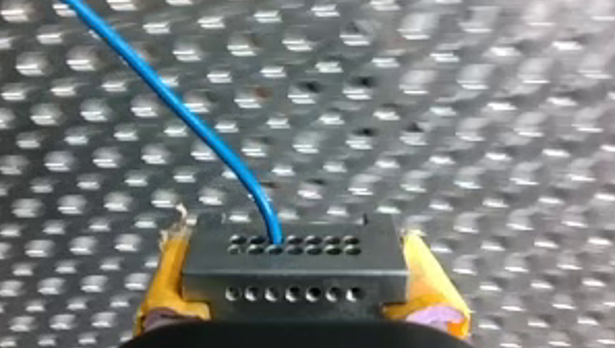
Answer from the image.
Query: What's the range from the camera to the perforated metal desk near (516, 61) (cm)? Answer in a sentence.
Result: From where the picture was taken, the perforated metal desk near (516, 61) is about 21.8 cm away.
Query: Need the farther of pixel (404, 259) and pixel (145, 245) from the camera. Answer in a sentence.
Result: In terms of distance to the camera, between pixel (404, 259) and pixel (145, 245) the larger belongs to pixel (145, 245).
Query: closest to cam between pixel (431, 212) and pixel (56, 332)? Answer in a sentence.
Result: Looking at pixel (431, 212) and pixel (56, 332), what sits nearer the lens is pixel (431, 212).
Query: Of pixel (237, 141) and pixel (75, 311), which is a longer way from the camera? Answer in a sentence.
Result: Between pixel (237, 141) and pixel (75, 311), the greater distance from the camera belongs to pixel (75, 311).
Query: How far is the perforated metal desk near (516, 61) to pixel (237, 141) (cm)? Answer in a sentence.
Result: The straight-line distance between the perforated metal desk near (516, 61) and pixel (237, 141) is 10.5 cm.
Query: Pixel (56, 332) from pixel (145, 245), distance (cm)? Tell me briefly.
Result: Straight-line distance, pixel (56, 332) to pixel (145, 245): 6.9 cm.
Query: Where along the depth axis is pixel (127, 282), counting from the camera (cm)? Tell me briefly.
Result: In camera coordinates, pixel (127, 282) has a depth of 27.2 cm.
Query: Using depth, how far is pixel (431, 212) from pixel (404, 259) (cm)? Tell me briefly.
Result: From pixel (431, 212) to pixel (404, 259) it is 13.3 cm.
